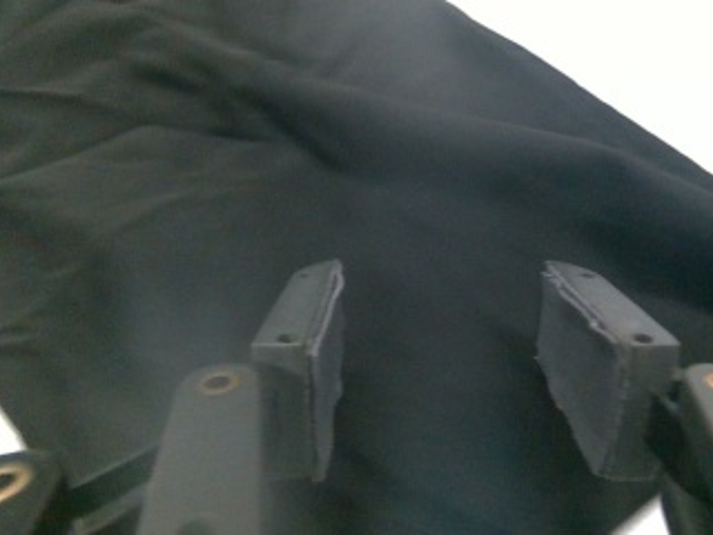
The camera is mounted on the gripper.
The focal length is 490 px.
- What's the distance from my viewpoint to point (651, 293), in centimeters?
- 13.8 cm
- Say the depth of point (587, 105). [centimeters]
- 17.3 cm
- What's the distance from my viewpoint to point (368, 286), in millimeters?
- 155 mm
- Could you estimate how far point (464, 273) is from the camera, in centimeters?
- 14.9 cm
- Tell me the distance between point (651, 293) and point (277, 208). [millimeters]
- 125 mm
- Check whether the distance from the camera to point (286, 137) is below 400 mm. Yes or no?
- yes
